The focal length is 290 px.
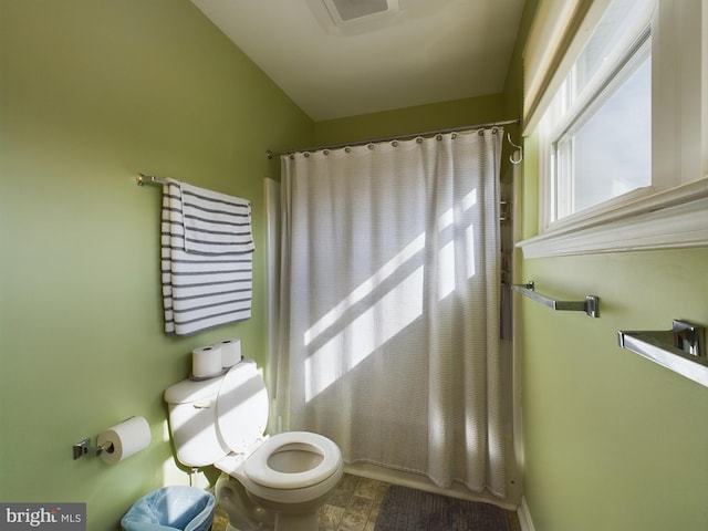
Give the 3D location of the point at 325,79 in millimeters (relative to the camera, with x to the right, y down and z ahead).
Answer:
(-186, -1227, 1931)

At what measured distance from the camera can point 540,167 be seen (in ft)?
4.28

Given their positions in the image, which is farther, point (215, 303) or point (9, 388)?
point (215, 303)

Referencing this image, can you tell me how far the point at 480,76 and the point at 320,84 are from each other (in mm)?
1054

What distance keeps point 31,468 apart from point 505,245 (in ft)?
6.89

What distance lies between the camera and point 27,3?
0.86m

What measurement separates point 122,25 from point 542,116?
1678mm

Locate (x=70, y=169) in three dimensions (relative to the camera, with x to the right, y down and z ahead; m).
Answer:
(-0.92, -0.31, 0.96)

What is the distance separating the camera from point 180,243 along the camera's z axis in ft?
4.08

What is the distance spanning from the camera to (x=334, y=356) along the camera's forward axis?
5.91 feet

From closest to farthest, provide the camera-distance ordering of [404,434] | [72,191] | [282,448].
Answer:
[72,191], [282,448], [404,434]

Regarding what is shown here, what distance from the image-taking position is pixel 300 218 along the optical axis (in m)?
1.86

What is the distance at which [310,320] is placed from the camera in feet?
6.01

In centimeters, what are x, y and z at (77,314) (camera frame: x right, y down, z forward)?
(-91, 16, 97)

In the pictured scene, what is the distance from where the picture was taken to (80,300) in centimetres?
98

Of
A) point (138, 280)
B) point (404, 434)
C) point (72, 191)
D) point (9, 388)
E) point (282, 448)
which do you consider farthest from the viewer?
point (404, 434)

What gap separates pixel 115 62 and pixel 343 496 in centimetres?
225

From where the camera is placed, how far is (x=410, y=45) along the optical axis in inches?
64.9

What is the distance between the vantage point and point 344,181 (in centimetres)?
179

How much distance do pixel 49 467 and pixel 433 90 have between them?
2.63 metres

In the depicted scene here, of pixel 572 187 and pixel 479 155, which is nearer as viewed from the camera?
pixel 572 187

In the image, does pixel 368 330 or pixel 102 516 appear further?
pixel 368 330

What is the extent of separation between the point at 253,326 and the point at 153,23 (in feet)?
4.96
